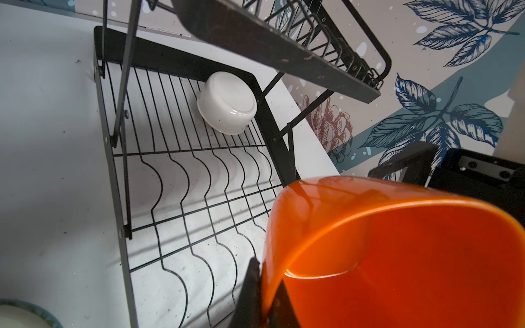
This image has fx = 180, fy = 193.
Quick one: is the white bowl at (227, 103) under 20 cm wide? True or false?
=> true
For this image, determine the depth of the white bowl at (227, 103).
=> 31.2 cm
